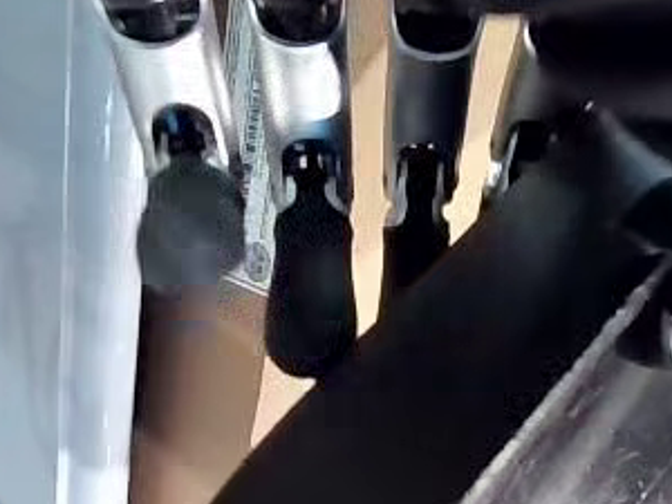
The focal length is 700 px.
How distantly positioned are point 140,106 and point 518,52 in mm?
65

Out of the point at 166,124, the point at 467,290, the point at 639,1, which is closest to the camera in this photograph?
the point at 639,1

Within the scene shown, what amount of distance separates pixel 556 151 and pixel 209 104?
6.0cm

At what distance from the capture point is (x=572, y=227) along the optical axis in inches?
4.07

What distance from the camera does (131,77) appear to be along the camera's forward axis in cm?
12.2

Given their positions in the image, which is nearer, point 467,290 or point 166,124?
point 467,290

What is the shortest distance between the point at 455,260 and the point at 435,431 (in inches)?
1.08

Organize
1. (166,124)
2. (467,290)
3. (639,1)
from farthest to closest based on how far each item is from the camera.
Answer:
(166,124) → (467,290) → (639,1)

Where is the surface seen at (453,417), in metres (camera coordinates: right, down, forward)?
(0.016, 0.023, 0.095)

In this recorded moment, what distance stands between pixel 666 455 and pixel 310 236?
19.0cm

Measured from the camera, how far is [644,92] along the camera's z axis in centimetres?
6.3

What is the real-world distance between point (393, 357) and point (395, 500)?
0.022m

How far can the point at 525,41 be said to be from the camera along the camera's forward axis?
120 millimetres

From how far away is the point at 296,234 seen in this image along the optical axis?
0.411ft

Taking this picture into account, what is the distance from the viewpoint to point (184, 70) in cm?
11.6

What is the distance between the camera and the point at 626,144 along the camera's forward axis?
0.356 ft

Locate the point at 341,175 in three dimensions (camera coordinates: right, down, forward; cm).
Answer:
(0.1, -1.3, 12.4)

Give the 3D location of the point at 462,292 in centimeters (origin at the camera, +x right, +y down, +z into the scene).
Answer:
(1.9, 0.6, 10.4)

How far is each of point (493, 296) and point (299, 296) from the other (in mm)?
38

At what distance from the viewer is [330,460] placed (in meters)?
0.100

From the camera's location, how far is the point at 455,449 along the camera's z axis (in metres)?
0.092
